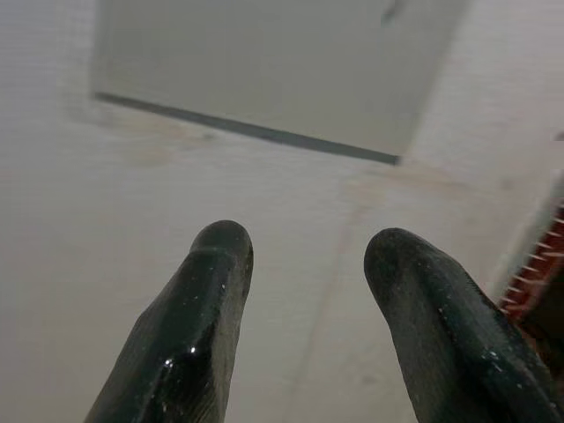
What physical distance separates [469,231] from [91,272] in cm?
42.1

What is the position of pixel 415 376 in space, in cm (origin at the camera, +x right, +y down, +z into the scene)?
(2.8, 3.5, 7.5)

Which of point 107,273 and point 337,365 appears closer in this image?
point 107,273

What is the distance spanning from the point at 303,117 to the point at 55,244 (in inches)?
9.73

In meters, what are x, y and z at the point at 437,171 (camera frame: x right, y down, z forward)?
(0.163, -0.042, 0.381)

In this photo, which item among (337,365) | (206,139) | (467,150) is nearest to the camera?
(206,139)

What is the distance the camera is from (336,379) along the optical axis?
0.51m

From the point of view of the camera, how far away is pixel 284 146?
0.33 m

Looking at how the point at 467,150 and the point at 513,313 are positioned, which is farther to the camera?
the point at 513,313

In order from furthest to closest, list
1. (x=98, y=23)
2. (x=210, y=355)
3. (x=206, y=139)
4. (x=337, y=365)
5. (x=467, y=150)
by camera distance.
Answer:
1. (x=337, y=365)
2. (x=467, y=150)
3. (x=206, y=139)
4. (x=98, y=23)
5. (x=210, y=355)

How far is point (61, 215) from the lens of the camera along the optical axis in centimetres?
30.5

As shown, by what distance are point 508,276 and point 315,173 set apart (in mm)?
338

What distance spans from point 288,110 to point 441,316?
0.27 metres

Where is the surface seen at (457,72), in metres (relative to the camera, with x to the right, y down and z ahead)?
(0.161, -0.128, 0.331)

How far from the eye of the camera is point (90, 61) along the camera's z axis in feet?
0.84

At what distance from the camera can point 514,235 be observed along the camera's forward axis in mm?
457

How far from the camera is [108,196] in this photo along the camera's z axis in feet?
1.01

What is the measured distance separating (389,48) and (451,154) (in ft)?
0.45

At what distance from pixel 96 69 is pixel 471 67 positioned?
0.32 meters

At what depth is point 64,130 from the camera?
0.28m

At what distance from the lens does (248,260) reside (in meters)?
0.10

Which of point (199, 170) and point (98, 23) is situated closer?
point (98, 23)

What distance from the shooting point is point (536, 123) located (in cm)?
38.3
